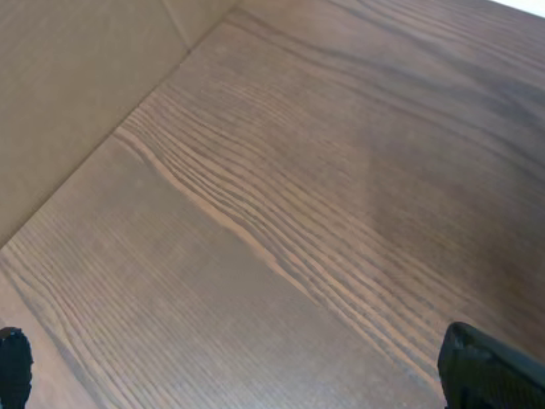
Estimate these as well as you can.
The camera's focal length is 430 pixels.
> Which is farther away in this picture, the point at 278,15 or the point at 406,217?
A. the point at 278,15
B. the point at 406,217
A
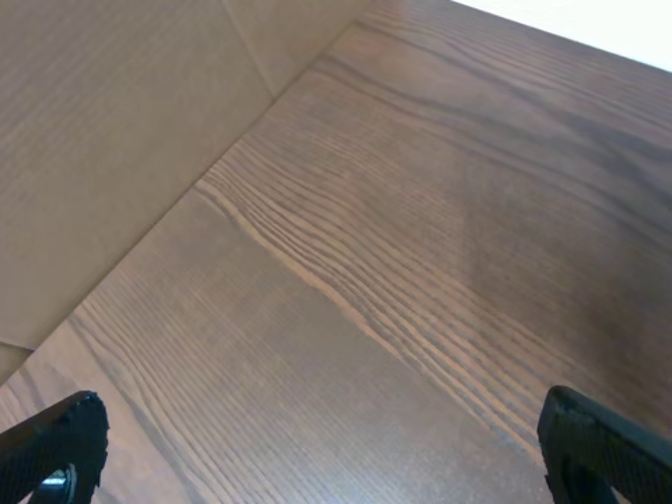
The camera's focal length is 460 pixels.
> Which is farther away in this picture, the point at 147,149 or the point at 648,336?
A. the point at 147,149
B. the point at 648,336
A
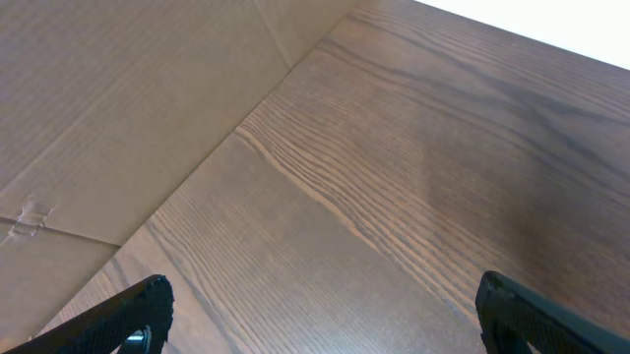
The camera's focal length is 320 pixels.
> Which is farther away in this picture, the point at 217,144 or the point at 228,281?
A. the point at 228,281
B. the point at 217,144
B
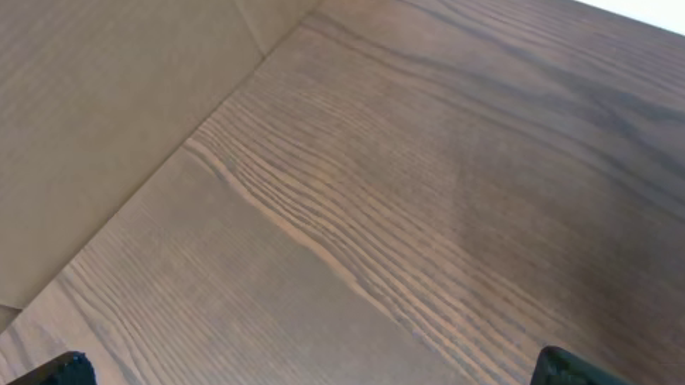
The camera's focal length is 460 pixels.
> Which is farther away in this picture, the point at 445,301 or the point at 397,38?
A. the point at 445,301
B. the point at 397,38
B
